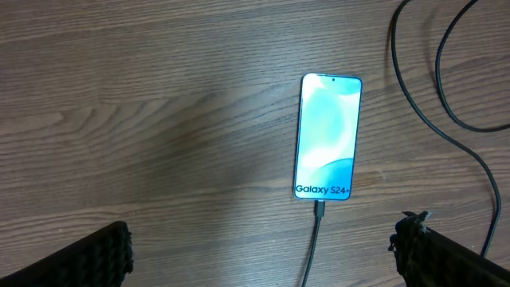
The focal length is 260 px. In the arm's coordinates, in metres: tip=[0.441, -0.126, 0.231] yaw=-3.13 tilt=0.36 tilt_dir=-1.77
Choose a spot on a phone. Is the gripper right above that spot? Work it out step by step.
Phone: at (330, 92)
Spot straight below the gripper: (239, 152)
Offset right in the image ≈ 0.110 m
Offset up in the image ≈ 0.077 m
Image right, in the arm's axes = (cos(yaw), sin(yaw)) = (cos(-3.13), sin(-3.13)) = (-1.000, -0.012)
Image up, in the arm's axes = (-sin(yaw), cos(yaw)) = (0.012, -1.000)
Move = offset right × image right + offset up × image up = 0.110 × (-1.000, -0.012) + 0.077 × (0.012, -1.000) = (-0.109, -0.078) m
New position = tip + move = (0.441, -0.126) + (-0.109, -0.078) = (0.332, -0.204) m
Length of the move = √((-0.109)² + (-0.078)²) = 0.134 m
Lined up (within 0.02 m)? 0.134 ≥ 0.02, so no
